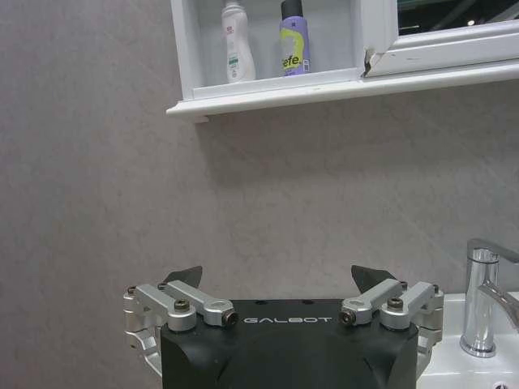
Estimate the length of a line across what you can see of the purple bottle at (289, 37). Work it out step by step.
Actual size ≈ 4.3 cm
Edges: (280, 38), (308, 36)
Size in pixels = sqrt((308 - 280)^2 + (38 - 36)^2) = 28 px
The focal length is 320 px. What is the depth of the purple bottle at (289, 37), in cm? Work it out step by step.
Depth = focal length * actual size / size in pixels = 320 * 4.3 / 28 = 49.1 cm
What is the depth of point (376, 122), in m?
0.56
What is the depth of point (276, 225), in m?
0.61
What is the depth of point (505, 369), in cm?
48.9
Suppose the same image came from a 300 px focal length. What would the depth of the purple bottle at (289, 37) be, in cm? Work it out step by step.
Depth = focal length * actual size / size in pixels = 300 * 4.3 / 28 = 46.1 cm
